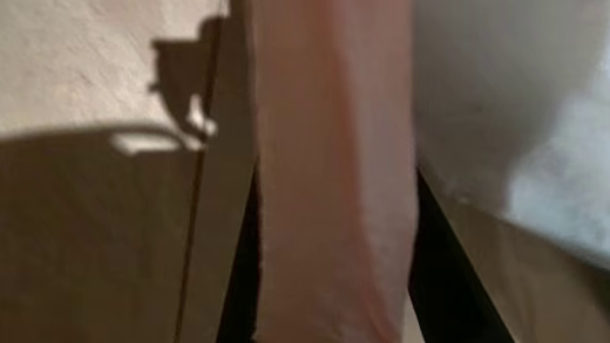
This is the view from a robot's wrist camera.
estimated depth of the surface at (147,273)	13.9 inches.
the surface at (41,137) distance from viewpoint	14.0 inches.
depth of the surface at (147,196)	13.9 inches.
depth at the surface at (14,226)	14.0 inches.
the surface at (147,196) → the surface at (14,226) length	2.6 inches.
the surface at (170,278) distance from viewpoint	13.9 inches.
